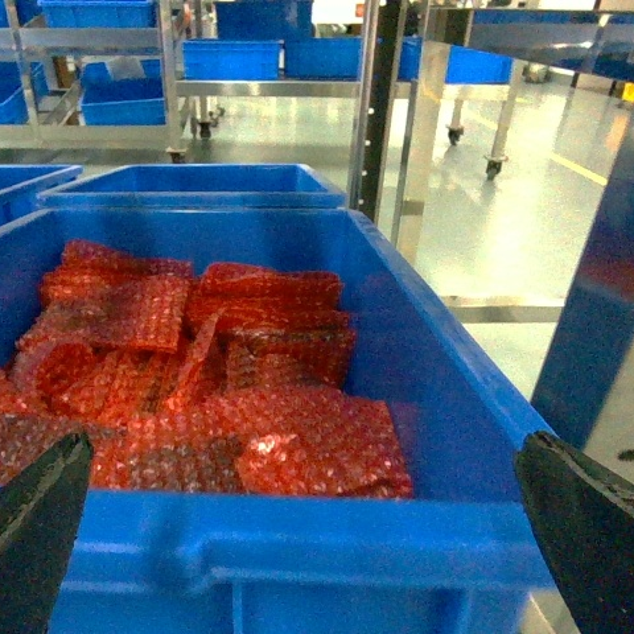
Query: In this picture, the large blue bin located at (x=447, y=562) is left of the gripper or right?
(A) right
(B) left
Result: (A)
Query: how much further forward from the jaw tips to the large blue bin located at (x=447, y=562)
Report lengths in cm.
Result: 1.5 cm
